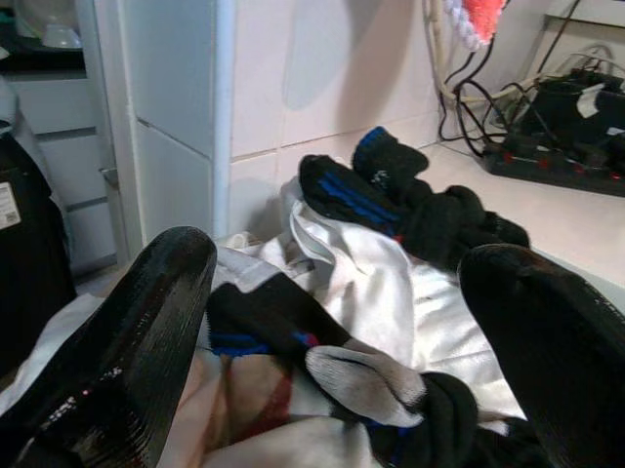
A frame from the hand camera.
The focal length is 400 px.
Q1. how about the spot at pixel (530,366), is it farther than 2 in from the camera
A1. Yep.

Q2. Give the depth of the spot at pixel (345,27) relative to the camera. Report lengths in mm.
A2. Somewhere near 357 mm.

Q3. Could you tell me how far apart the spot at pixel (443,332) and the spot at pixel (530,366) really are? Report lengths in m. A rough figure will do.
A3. Around 0.13 m.

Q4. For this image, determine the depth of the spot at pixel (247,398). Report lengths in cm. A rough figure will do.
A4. Somewhere near 17 cm.

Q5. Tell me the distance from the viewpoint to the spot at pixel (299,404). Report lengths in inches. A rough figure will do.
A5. The depth is 7 in.

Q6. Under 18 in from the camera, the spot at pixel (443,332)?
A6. Yep.

